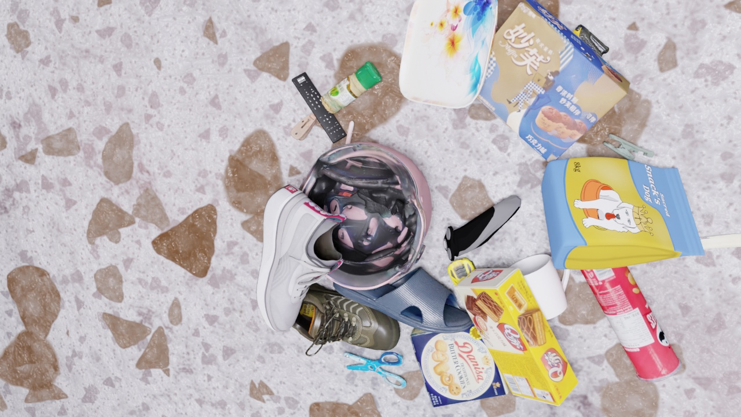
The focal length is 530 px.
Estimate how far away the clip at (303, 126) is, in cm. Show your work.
Edges: (314, 115), (293, 138)
Physical size across the line of sight: about 5.7 cm
Size in pixels = sqrt((314 - 293)^2 + (138 - 115)^2) = 31 px
Depth = focal length * physical size / size in pixels = 530 * 5.7 / 31 = 97.5 cm
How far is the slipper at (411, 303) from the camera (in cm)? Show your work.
Edges: (334, 283), (471, 325)
Physical size across the line of sight: about 25.7 cm
Size in pixels = sqrt((471 - 334)^2 + (325 - 283)^2) = 143 px
Depth = focal length * physical size / size in pixels = 530 * 25.7 / 143 = 95.3 cm
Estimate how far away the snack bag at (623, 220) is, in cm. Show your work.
Edges: (545, 215), (693, 215)
Physical size across the line of sight: about 22.6 cm
Size in pixels = 693 - 545 = 148 px
Depth = focal length * physical size / size in pixels = 530 * 22.6 / 148 = 80.9 cm
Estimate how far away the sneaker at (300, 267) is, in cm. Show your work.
Edges: (293, 185), (278, 331)
Physical size across the line of sight: about 23.9 cm
Size in pixels = sqrt((293 - 278)^2 + (331 - 185)^2) = 147 px
Depth = focal length * physical size / size in pixels = 530 * 23.9 / 147 = 86.2 cm
